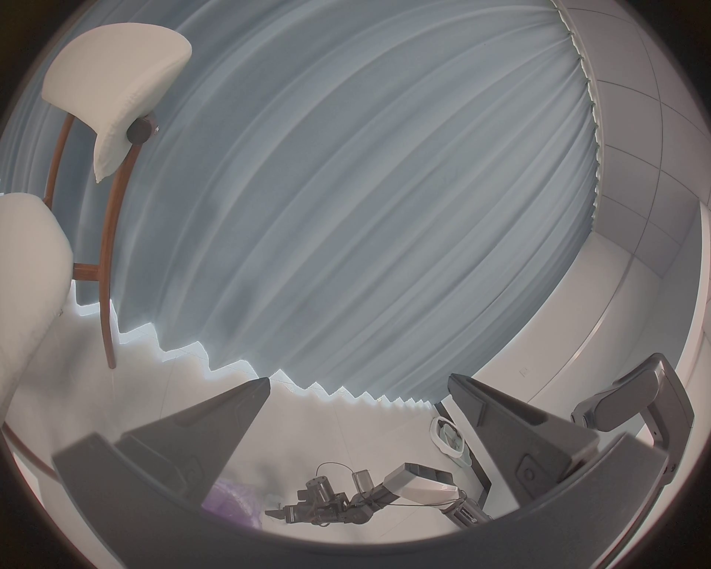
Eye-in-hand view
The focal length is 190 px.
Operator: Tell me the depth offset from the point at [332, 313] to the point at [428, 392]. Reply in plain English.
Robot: The difference in camera distance, the point at [428, 392] minus the point at [332, 313], is 31.3 inches.
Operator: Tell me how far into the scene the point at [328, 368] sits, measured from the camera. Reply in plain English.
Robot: The depth at the point at [328, 368] is 31.2 inches.
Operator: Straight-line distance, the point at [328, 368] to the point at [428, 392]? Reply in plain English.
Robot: From the point at [328, 368] to the point at [428, 392] it is 43.0 inches.
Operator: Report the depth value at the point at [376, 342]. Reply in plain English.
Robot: Measured from the camera, the point at [376, 342] is 32.6 inches away.
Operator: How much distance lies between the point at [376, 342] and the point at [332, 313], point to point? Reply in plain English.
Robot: The straight-line distance between the point at [376, 342] and the point at [332, 313] is 12.3 inches.
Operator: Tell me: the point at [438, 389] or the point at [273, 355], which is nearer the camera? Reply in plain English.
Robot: Of the point at [438, 389] and the point at [273, 355], the lower depth value goes to the point at [273, 355].
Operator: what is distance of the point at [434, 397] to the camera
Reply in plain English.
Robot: The point at [434, 397] sits 61.6 inches from the camera.
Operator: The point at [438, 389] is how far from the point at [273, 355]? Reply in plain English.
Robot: The distance separating the point at [273, 355] and the point at [438, 389] is roughly 56.9 inches.
